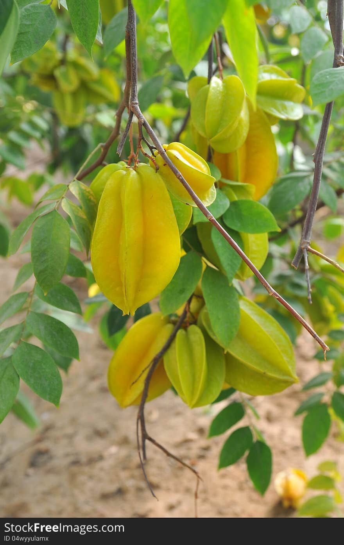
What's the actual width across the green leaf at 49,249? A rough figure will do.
3 cm
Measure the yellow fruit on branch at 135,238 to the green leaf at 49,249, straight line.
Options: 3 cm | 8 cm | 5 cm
8 cm
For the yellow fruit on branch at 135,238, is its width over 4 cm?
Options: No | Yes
Yes
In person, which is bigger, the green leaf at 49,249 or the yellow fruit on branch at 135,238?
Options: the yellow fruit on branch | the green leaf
the yellow fruit on branch
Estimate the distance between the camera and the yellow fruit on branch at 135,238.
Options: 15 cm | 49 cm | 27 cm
49 cm
